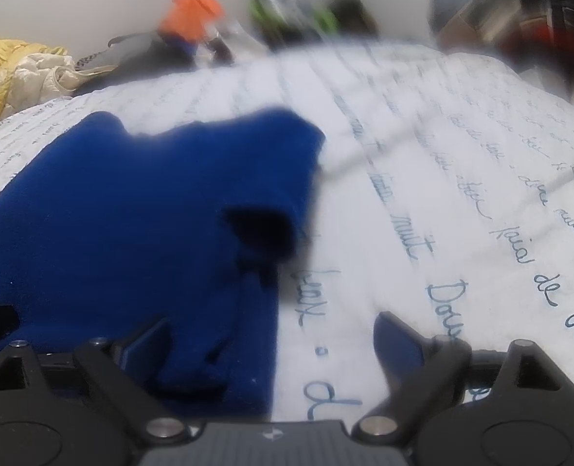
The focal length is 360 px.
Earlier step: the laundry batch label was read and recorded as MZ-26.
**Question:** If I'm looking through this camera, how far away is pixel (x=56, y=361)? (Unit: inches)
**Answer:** 3.0

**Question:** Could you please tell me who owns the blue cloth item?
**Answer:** The photo can't tell me that.

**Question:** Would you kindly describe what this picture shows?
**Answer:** A gripper is in front of a folded blue cloth item lying on a white sheet printed with handwriting-style text, with other blurry items in the background.

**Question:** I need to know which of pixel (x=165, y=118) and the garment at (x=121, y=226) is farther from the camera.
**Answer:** pixel (x=165, y=118)

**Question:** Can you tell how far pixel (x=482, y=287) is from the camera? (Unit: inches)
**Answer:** 6.5

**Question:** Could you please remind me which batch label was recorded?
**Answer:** MZ-26

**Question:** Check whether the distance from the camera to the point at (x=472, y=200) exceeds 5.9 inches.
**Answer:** Yep

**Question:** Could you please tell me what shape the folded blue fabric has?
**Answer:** It is roughly rectangular, with an uneven top edge and a folded-over corner.

